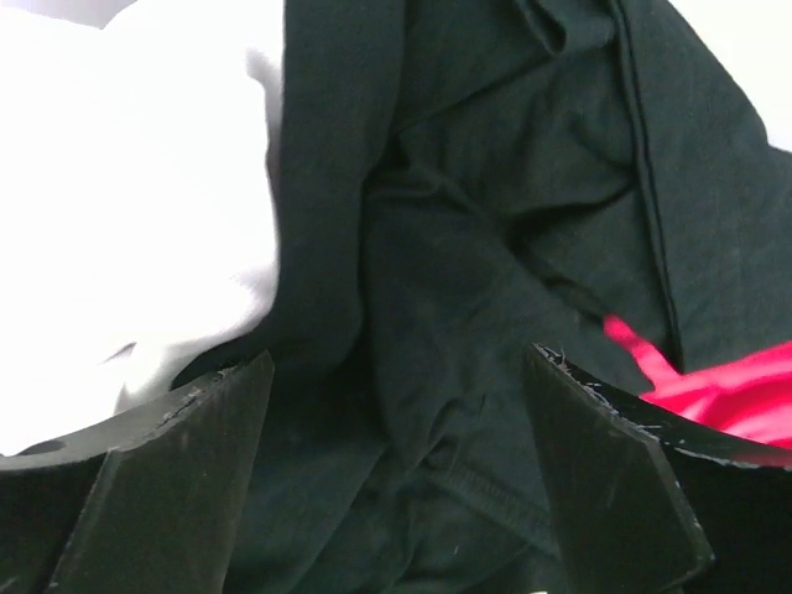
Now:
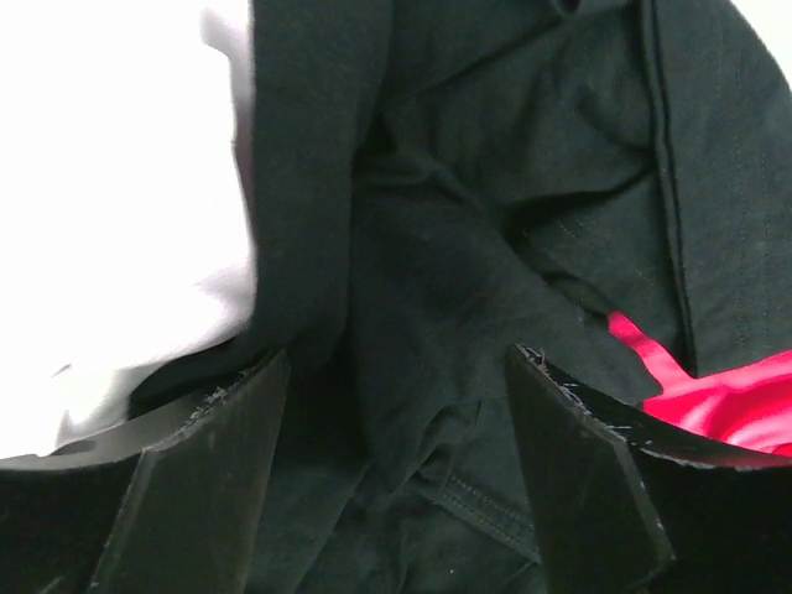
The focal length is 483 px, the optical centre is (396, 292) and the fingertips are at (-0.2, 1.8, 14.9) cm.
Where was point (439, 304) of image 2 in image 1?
[447, 304]
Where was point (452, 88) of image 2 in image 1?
[457, 112]
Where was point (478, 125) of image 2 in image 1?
[481, 145]
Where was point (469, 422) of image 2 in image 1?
[474, 414]
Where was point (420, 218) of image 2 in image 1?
[430, 226]
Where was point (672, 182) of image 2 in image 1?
[653, 195]
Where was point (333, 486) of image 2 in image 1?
[352, 468]
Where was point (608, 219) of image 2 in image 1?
[599, 229]
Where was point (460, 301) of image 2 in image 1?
[467, 302]
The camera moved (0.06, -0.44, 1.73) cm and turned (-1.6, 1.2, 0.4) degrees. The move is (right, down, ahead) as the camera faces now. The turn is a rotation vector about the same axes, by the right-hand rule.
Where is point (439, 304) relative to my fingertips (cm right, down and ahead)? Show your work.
In image 1: (447, 304)
Lens distortion: small
Corrected for the turn = (447, 304) rotated by (1.6, -1.2, -0.4) degrees = (437, 290)
Parallax in y = 290 − 304 = -14 px
Pixels from centre = 290 − 292 = -2 px
Depth = (focal length × move down − pixels from centre × move ahead) ÷ parallax = (483 × (-0.44) − (-2) × 1.73) ÷ (-14) = (-212.52 − (-3.46)) ÷ (-14) = -209.06 ÷ (-14) = 14.9 cm
Right of the camera = (x − centre x) × depth ÷ focal length = (439 − 396) × 14.9 ÷ 483 = 1.3 cm
Down from the camera = (y − centre y) × depth ÷ focal length = (304 − 292) × 14.9 ÷ 483 = 0.4 cm
From the fingertips = (right, down, depth) − fingertips = (1.3, 0.4, 14.9) − (-0.2, 1.8, 14.9) = (1.5, -1.4, 0.0) cm
If I closed now, would that point be between the fingertips? maybe
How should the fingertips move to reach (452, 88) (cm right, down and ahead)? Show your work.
In image 1: (457, 112)
Lens distortion: small
Corrected for the turn = (457, 112) rotated by (1.6, -1.2, -0.4) degrees = (446, 97)
Parallax in y = 97 − 88 = 9 px, too small to triangulate
Depth ≈ 13.4 cm
Right of the camera = (x − centre x) × depth ÷ focal length = (452 − 396) × 13.4 ÷ 483 = 1.6 cm
Down from the camera = (y − centre y) × depth ÷ focal length = (88 − 292) × 13.4 ÷ 483 = -5.7 cm
From the fingertips = (right, down, depth) − fingertips = (1.6, -5.7, 13.4) − (-0.2, 1.8, 14.9) = (1.8, -7.5, -1.5) cm
If I closed now, would that point be between the fingertips? no
